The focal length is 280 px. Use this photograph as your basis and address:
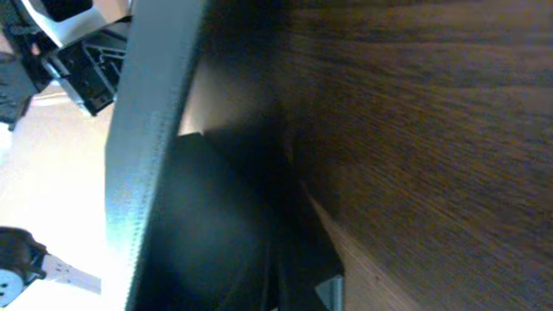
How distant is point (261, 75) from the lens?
0.128m

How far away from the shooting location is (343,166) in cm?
9.4

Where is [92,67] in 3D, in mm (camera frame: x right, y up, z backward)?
(-173, 83, -265)

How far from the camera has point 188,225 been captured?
0.452 feet

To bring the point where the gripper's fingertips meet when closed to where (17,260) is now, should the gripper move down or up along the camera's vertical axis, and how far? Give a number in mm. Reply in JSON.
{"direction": "down", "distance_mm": 110}

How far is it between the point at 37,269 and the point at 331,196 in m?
0.487

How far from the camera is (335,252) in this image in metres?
0.114

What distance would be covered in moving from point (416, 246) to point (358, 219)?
0.022 meters

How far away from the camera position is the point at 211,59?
18.6cm

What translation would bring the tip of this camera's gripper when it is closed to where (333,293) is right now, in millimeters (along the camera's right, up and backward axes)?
(24, -20, -16)

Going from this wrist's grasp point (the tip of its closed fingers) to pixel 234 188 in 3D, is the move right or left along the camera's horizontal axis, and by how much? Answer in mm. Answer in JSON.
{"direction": "left", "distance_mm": 24}

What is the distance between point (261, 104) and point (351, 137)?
0.061 metres

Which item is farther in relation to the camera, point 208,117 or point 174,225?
point 208,117

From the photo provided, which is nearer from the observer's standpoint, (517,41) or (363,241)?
(517,41)

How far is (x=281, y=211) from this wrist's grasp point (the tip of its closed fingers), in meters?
0.056

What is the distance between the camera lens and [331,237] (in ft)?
0.372

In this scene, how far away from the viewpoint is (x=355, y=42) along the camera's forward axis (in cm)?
7.5

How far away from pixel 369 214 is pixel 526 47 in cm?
5.9

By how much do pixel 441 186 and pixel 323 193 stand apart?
0.050m

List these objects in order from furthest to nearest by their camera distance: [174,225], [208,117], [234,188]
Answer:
1. [208,117]
2. [234,188]
3. [174,225]

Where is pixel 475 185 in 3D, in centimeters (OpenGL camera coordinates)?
(4.2, -0.6, -5.7)

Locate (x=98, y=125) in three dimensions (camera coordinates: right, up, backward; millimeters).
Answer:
(-527, 87, -838)

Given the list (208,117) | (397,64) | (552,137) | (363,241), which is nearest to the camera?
(552,137)

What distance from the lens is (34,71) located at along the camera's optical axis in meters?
0.298

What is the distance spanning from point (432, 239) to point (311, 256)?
0.060 meters

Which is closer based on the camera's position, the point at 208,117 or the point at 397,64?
the point at 397,64

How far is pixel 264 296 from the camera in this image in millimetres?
61
